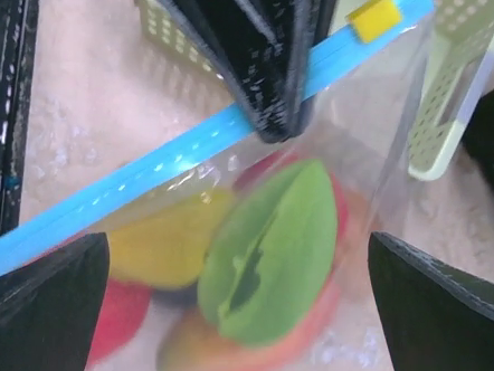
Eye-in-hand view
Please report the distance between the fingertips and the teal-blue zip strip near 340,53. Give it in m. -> 0.067
